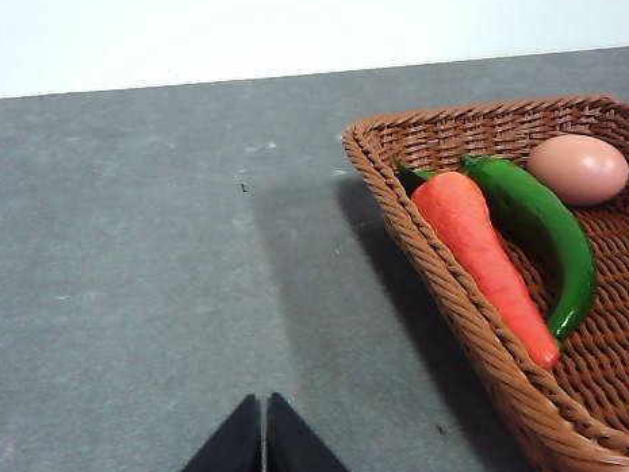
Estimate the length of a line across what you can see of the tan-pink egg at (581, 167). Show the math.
Real span: about 5.3 cm
Opposite edges: (550, 140), (615, 197)
Apparent span = sqrt((615 - 550)^2 + (197 - 140)^2) = 86 px
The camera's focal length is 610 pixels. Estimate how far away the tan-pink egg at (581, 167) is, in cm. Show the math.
Distance = focal length * real span / apparent span = 610 * 5.3 / 86 = 37.6 cm
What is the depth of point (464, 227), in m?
0.322
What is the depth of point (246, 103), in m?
0.652
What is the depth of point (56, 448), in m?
0.274
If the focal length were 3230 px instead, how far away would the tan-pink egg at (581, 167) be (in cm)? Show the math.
Distance = focal length * real span / apparent span = 3230 * 5.3 / 86 = 199.1 cm
